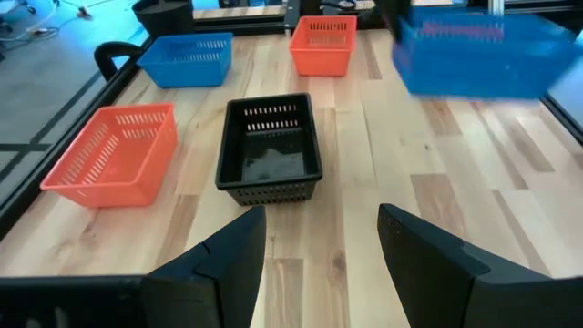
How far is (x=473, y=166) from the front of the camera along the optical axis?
1.230ft

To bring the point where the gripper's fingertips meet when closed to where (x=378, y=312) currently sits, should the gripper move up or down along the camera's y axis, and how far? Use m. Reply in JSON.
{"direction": "down", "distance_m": 0.112}

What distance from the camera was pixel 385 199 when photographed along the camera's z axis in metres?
0.35

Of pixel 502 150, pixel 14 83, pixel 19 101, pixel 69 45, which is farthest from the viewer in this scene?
pixel 69 45

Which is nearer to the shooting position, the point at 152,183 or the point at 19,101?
the point at 152,183

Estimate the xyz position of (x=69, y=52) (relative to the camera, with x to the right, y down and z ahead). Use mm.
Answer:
(-2084, -1064, 2708)

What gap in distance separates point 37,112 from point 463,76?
268.6cm

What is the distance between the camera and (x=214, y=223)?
342 mm

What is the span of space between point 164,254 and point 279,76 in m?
0.38

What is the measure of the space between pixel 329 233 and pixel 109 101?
469 mm

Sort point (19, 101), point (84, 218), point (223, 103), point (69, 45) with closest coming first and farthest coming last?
point (84, 218) → point (223, 103) → point (19, 101) → point (69, 45)

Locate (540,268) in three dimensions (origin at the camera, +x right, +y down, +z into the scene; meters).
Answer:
(0.238, 0.098, 0.282)

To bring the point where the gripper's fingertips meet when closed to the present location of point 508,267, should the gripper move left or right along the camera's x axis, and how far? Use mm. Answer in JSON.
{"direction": "right", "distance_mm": 35}

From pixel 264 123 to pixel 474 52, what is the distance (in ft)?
0.88

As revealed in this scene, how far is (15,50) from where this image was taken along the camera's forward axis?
2795 mm

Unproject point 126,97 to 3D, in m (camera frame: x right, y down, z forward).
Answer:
(-0.313, -0.130, 0.545)

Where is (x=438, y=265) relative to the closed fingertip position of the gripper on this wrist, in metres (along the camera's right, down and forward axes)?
(0.024, 0.004, -0.041)

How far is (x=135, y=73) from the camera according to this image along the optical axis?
606mm

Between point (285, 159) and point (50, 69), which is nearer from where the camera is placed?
point (285, 159)

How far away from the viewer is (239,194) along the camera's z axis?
0.32 metres

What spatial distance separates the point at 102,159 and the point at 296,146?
27.1 centimetres

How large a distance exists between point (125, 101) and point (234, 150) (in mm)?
301

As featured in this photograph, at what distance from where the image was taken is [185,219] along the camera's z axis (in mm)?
349

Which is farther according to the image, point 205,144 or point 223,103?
point 223,103

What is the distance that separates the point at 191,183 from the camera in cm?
38.7

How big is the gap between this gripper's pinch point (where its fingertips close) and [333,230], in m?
0.23

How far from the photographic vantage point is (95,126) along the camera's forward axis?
1.340 feet
